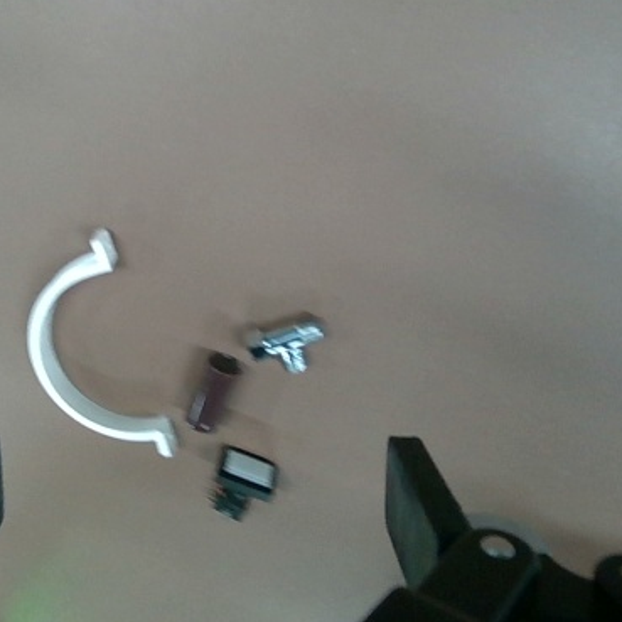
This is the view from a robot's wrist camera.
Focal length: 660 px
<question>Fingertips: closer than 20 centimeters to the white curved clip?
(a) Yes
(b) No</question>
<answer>(b)</answer>
